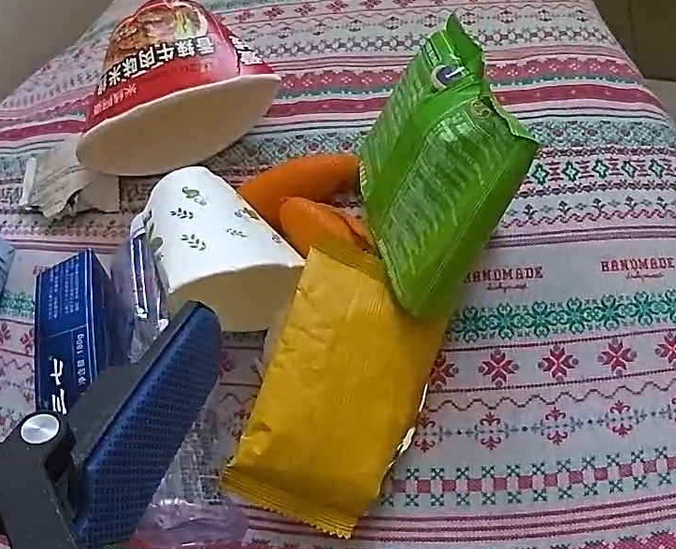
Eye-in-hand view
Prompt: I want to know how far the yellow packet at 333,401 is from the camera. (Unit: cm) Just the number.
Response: 25.0

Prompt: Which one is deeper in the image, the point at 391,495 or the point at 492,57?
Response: point at 492,57

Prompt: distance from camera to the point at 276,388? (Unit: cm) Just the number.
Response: 24.9

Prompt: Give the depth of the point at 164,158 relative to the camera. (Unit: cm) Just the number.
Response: 37.7

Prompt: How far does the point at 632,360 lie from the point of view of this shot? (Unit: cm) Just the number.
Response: 25.5

